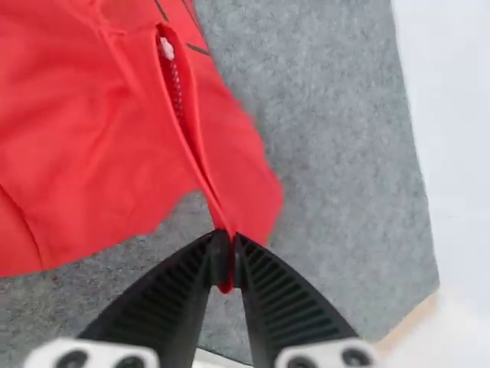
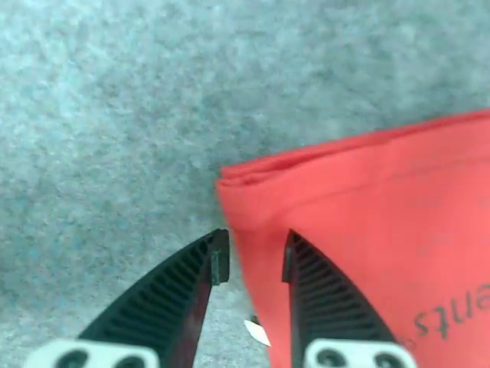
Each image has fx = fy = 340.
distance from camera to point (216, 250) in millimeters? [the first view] ~123 mm.
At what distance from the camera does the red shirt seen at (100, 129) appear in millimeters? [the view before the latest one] ~225 mm.
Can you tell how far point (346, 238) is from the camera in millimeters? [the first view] ~403 mm.
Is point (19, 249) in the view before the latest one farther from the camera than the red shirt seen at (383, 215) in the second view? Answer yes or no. Yes.
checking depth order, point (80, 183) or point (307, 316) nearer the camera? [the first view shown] Point (307, 316).
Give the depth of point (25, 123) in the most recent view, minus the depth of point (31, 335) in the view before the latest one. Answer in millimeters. -136 mm.
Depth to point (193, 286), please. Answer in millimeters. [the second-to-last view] ~102 mm.
